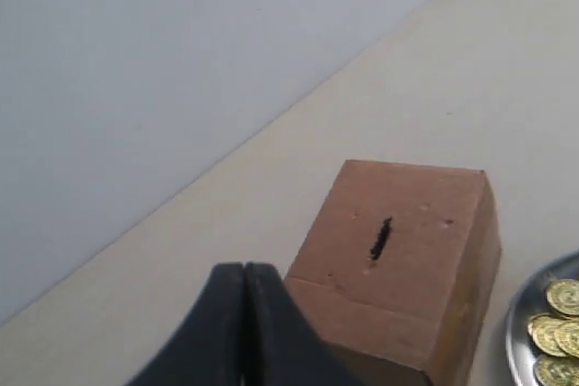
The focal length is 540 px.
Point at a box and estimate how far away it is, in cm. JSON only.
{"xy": [399, 260], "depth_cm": 43.4}
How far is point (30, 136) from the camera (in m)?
0.65
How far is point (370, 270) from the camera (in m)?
0.44
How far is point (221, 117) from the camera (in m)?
0.79
